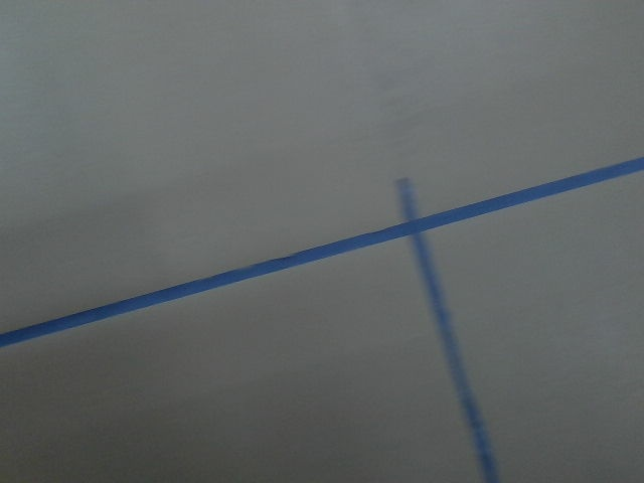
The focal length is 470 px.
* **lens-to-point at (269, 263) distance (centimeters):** 35.9
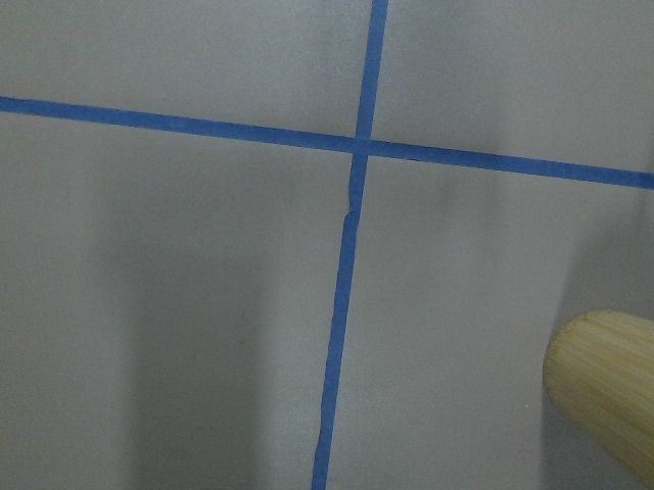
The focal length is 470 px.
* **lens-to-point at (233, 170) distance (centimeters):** 31.0
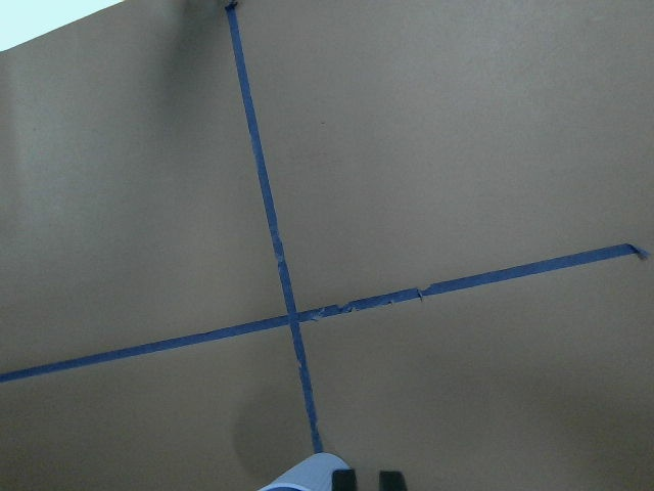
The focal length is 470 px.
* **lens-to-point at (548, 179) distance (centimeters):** 41.9
